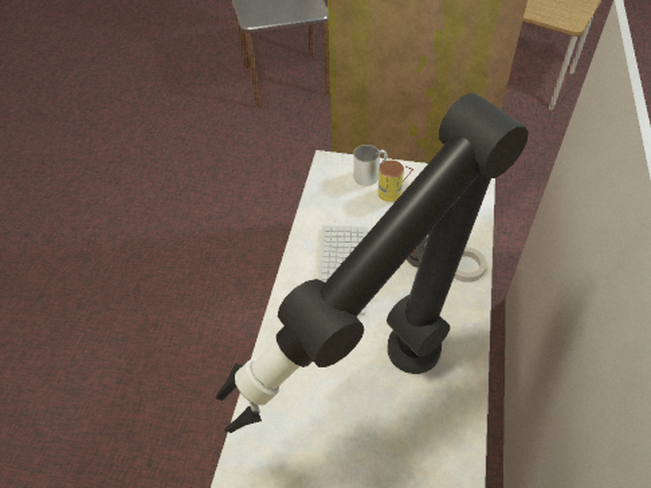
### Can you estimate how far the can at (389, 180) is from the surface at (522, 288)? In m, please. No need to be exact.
0.7 m.

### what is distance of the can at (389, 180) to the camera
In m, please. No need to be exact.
1.7 m.

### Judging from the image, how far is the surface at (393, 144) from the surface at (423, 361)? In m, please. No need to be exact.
1.1 m.

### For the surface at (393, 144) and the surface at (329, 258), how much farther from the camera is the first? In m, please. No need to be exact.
0.6 m.

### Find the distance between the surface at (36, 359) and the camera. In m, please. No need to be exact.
2.3 m.

